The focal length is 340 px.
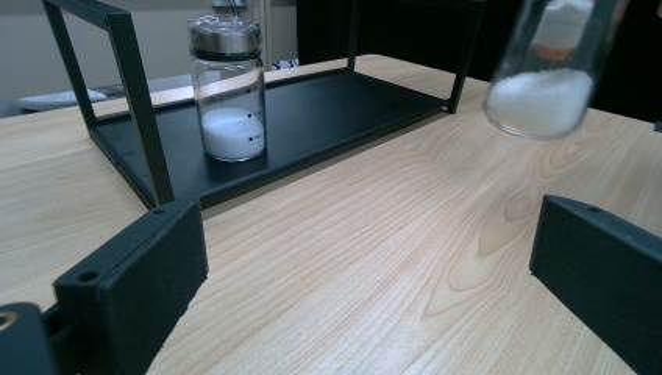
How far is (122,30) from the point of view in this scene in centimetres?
16.9

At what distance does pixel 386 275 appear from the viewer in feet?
0.749

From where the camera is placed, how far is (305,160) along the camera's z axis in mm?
334

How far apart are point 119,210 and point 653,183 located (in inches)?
20.62

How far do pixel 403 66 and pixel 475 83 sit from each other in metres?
0.173

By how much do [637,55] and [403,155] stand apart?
1.953ft

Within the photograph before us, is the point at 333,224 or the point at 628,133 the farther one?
the point at 628,133

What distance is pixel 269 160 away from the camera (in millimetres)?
330

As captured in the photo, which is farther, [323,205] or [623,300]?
[323,205]

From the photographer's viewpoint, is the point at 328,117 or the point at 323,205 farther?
the point at 328,117

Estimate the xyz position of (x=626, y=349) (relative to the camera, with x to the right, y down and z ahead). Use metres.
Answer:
(0.060, 0.033, 0.069)

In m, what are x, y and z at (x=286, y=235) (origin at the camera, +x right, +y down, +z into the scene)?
(-0.033, 0.035, 0.255)

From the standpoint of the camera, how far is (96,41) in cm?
126.5

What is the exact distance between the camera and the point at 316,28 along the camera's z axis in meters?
1.547

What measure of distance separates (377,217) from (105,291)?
0.779 feet

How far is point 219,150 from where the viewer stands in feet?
1.041

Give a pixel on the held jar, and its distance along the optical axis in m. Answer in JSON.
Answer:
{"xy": [545, 71], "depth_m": 0.244}

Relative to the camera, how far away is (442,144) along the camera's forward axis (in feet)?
1.349
